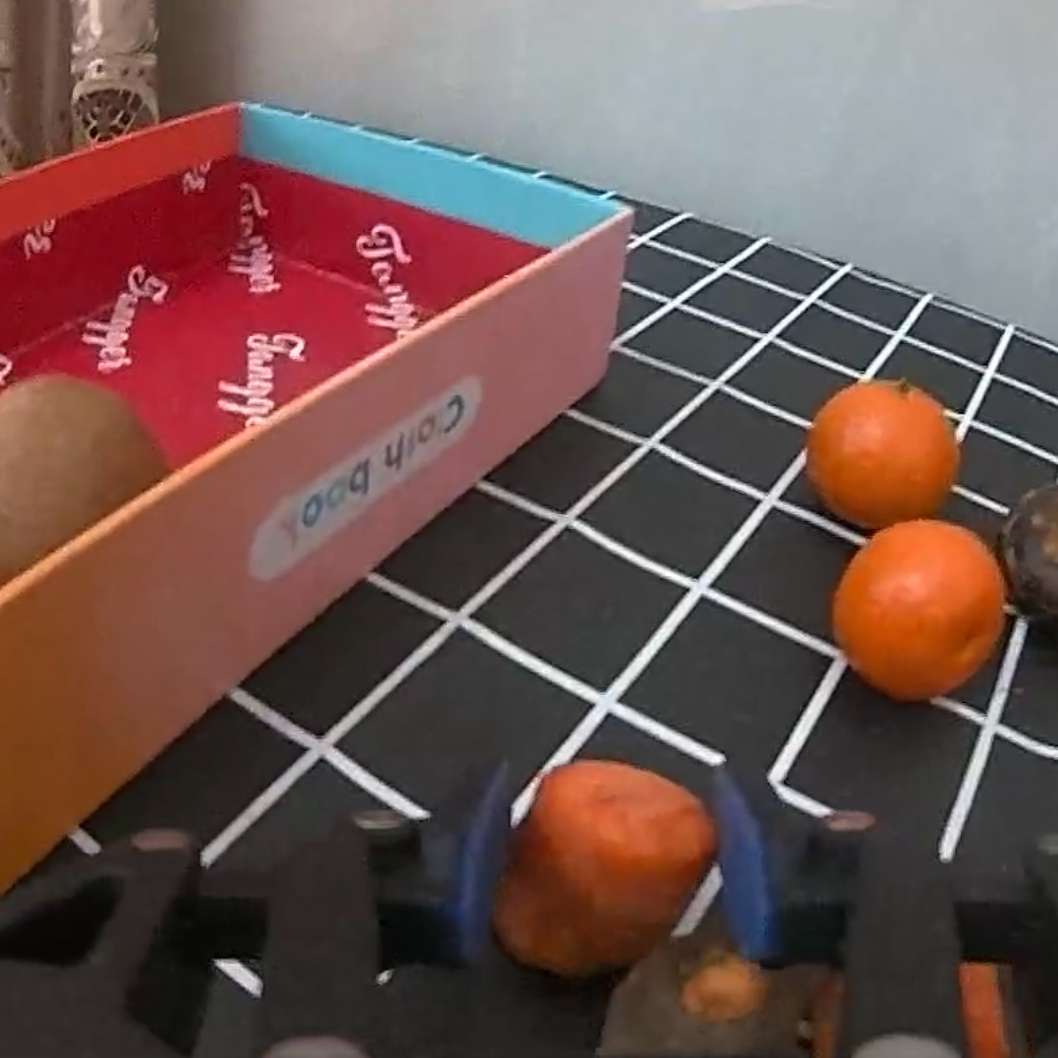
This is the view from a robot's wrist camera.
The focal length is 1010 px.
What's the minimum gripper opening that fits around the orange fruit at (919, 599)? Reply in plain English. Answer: The orange fruit at (919, 599) measures 3.8 cm across.
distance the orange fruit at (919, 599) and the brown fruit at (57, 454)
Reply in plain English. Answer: The 3D distance between the orange fruit at (919, 599) and the brown fruit at (57, 454) comes to 18.4 cm.
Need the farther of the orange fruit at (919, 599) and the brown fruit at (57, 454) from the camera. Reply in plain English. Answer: From the camera's viewpoint, the farther of the orange fruit at (919, 599) and the brown fruit at (57, 454) is the orange fruit.
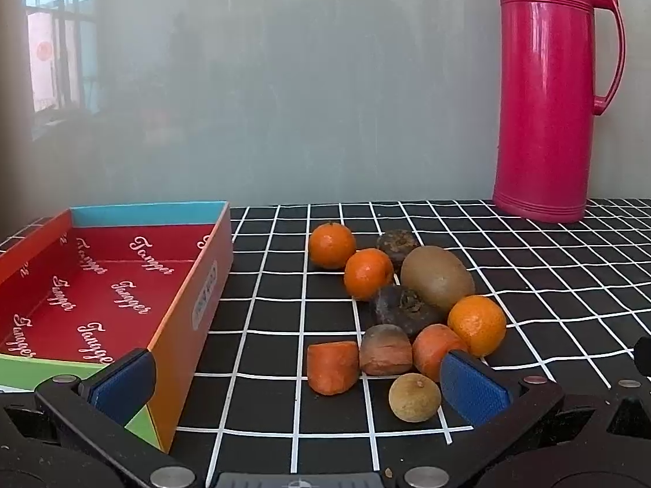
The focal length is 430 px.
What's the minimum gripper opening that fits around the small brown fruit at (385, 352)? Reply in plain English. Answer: The small brown fruit at (385, 352) measures 2.9 cm across.
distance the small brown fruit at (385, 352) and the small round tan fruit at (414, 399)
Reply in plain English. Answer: The 3D distance between the small brown fruit at (385, 352) and the small round tan fruit at (414, 399) comes to 3.5 cm.
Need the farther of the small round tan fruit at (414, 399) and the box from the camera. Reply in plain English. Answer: From the camera's viewpoint, the farther of the small round tan fruit at (414, 399) and the box is the box.
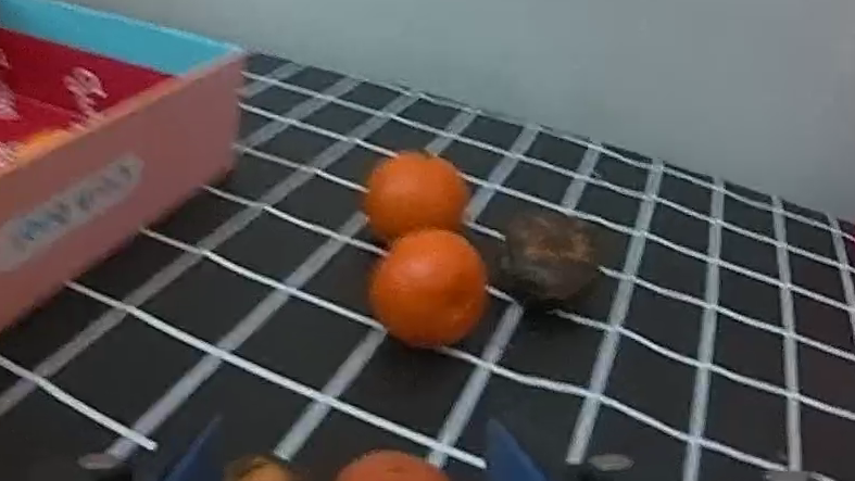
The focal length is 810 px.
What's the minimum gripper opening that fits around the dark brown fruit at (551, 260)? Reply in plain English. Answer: The dark brown fruit at (551, 260) measures 3.9 cm across.
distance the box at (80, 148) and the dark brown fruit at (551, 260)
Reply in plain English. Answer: The 3D distance between the box at (80, 148) and the dark brown fruit at (551, 260) comes to 17.7 cm.
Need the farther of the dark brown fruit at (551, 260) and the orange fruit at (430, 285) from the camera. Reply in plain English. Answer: From the camera's viewpoint, the farther of the dark brown fruit at (551, 260) and the orange fruit at (430, 285) is the dark brown fruit.
